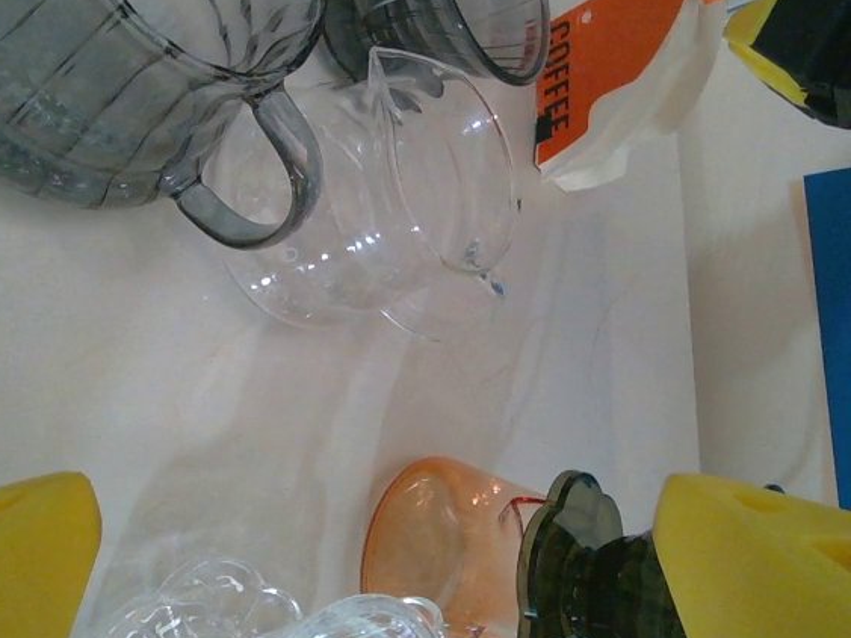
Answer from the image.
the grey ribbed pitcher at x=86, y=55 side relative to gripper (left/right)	left
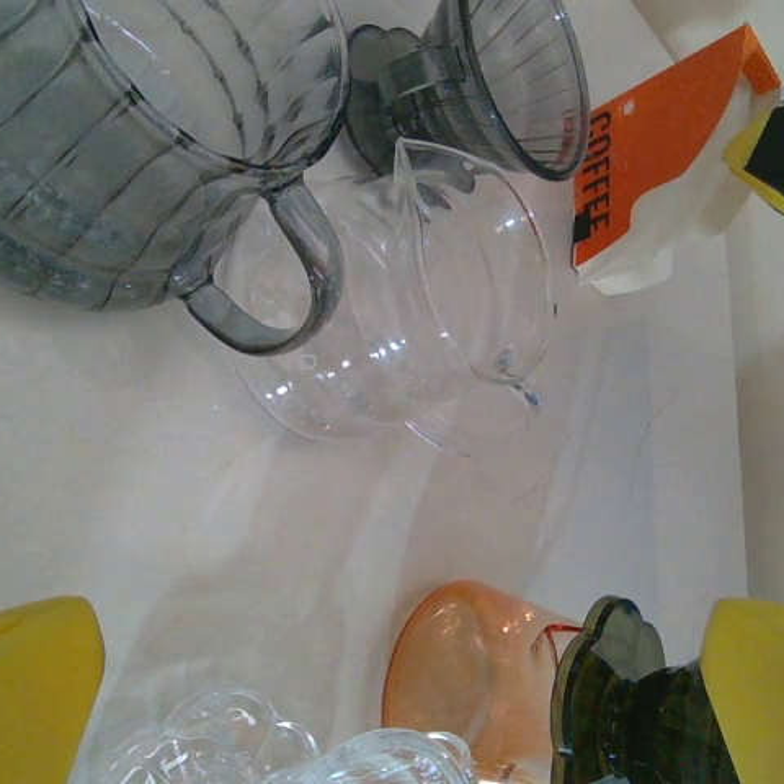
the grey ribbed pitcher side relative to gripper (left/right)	left
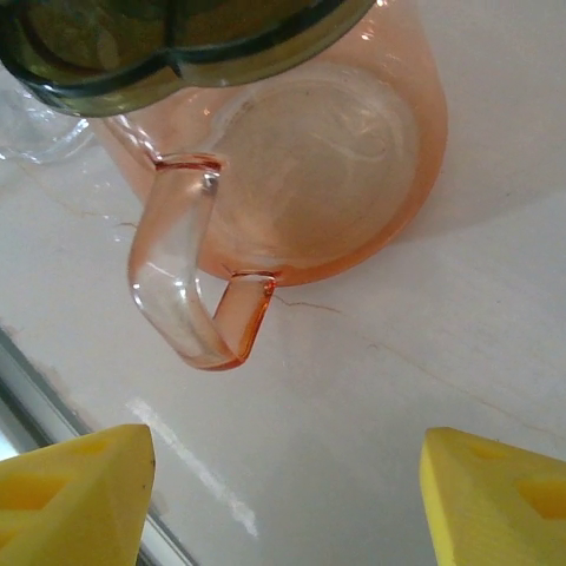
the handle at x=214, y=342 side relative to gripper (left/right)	left
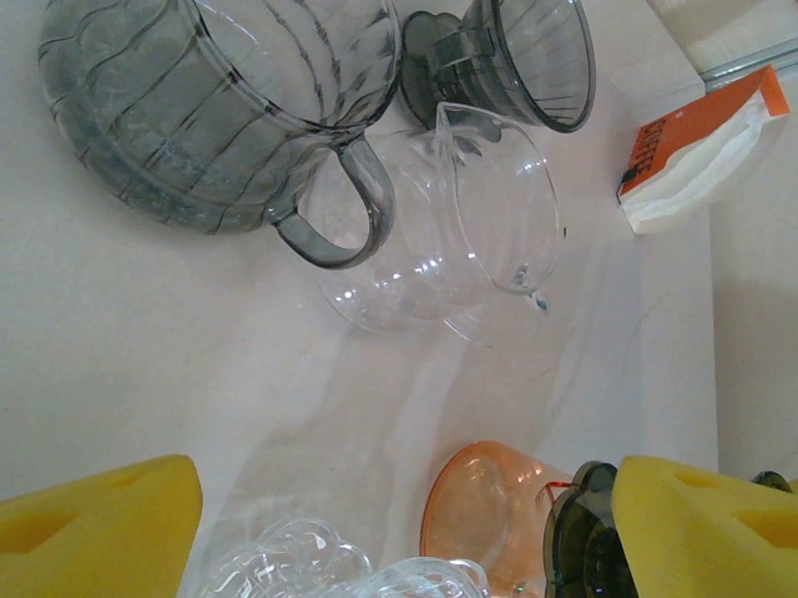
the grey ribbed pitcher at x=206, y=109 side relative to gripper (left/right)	left
